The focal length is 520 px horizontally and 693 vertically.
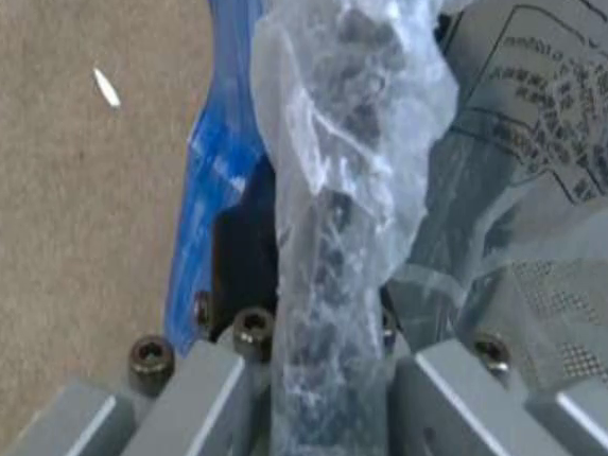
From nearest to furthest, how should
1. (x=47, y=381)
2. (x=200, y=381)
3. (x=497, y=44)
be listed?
(x=200, y=381) < (x=497, y=44) < (x=47, y=381)

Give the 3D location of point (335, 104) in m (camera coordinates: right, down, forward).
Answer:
(0.005, -0.016, 0.090)

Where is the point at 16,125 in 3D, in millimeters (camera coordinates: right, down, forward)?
(-231, -62, 386)

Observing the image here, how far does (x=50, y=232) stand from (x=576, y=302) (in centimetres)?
35.6

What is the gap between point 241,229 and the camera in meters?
0.133

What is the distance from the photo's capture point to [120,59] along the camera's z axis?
1.328ft

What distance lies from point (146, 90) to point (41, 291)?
14.8 centimetres

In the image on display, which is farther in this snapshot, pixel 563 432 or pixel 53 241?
pixel 53 241

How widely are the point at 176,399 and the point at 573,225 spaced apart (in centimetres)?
24.7

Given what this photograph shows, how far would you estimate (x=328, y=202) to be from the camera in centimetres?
8.8

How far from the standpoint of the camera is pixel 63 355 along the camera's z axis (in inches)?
15.52

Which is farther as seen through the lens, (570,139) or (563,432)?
(570,139)

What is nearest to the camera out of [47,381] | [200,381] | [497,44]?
[200,381]

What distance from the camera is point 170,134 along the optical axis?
0.415 metres

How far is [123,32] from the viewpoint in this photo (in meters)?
0.405

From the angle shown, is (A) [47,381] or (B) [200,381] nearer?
(B) [200,381]

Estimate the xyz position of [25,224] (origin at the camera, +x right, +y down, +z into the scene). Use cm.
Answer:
(-22.2, -0.2, 38.8)

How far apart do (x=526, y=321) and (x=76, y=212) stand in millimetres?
320

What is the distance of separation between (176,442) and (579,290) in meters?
0.249

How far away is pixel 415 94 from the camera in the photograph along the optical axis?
9.0 centimetres

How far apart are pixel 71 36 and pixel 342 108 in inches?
14.86

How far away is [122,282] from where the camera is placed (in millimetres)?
408

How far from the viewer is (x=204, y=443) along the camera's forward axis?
78 mm
